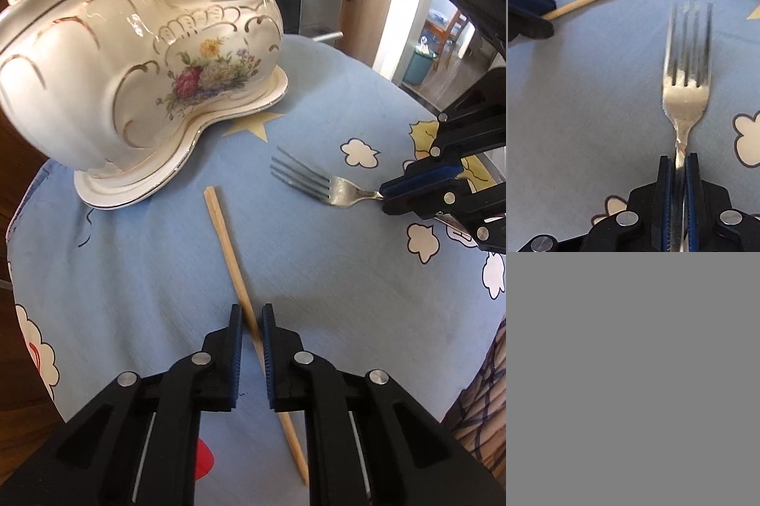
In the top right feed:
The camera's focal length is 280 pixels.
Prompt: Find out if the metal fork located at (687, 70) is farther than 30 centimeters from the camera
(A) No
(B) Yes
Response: A

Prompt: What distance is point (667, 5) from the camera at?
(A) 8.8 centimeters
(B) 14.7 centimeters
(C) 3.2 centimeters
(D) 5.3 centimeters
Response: B

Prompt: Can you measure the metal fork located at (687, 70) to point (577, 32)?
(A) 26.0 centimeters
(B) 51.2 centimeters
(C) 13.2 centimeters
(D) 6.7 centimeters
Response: D

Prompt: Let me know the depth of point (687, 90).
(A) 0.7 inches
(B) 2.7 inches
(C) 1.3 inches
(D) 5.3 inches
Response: D

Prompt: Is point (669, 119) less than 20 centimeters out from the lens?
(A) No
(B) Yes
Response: B

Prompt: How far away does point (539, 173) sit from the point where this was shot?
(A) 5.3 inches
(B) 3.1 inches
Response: A

